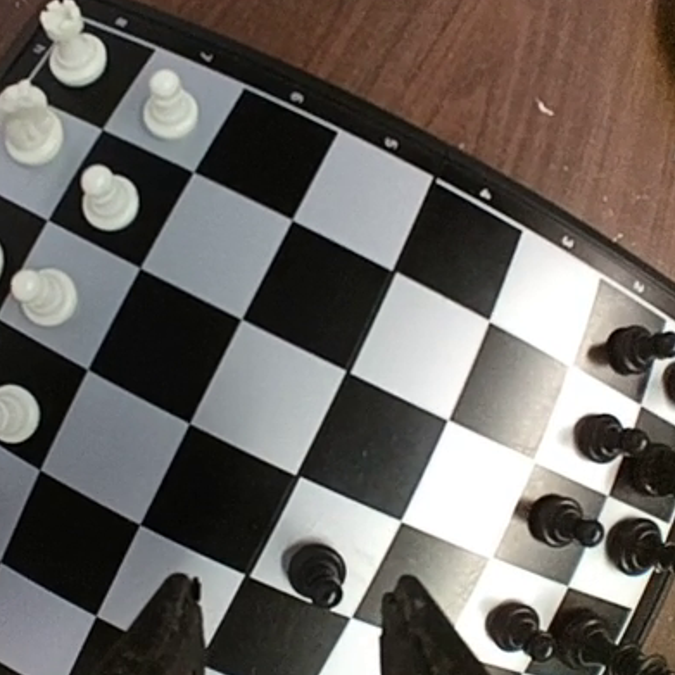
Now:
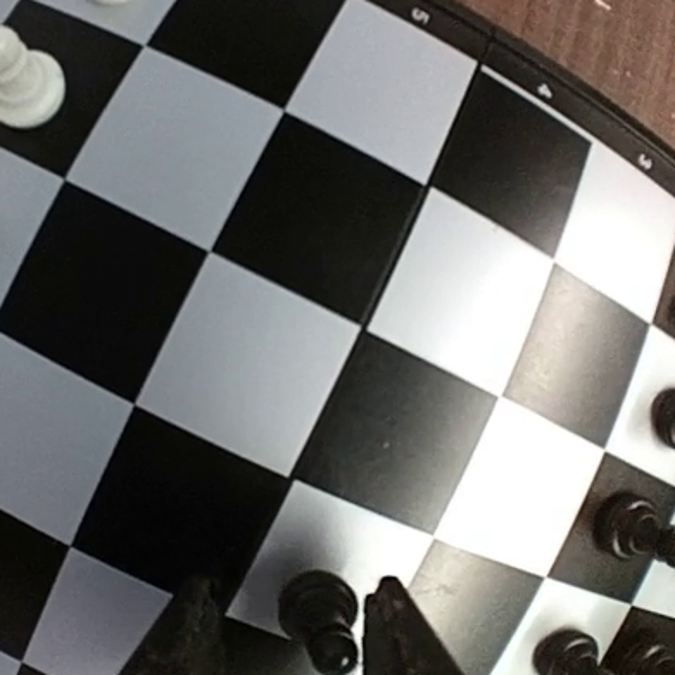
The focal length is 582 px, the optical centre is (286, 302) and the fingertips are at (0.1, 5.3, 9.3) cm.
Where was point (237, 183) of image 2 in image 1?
[260, 272]
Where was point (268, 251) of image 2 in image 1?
[282, 318]
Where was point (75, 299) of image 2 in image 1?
[148, 351]
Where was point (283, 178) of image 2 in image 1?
[293, 268]
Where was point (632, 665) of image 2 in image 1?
[572, 635]
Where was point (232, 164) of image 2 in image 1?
[256, 259]
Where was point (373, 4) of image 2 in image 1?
[356, 136]
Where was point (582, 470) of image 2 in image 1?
[517, 477]
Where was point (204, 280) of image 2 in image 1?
[238, 339]
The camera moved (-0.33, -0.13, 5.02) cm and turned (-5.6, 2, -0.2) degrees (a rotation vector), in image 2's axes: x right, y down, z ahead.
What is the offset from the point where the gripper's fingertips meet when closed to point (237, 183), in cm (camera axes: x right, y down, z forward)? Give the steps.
Match in image 1: (260, 272)
Lens distortion: too large to triangulate
Estimated depth: about 10.8 cm
Right of the camera = (x - centre x) * depth / focal length = (237 - 286) * 10.8 / 582 = -0.9 cm
Down from the camera = (y - centre y) * depth / focal length = (183 - 302) * 10.8 / 582 = -2.2 cm
From the fingertips = (right, down, depth) - fingertips = (-0.9, -2.2, 10.8) - (0.1, 5.3, 9.3) = (-1.0, -7.5, 1.5) cm
Would the fingertips close on that exact spot? no
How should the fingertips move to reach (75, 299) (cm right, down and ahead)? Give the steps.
Match in image 1: (148, 351)
Lens distortion: too large to triangulate
Estimated depth: about 10.3 cm
Right of the camera: about -3.9 cm
Down from the camera: about 0.0 cm
From the fingertips = (right, down, depth) - fingertips = (-3.9, 0.0, 10.3) - (0.1, 5.3, 9.3) = (-4.0, -5.3, 1.0) cm
Would the fingertips close on that exact spot? no
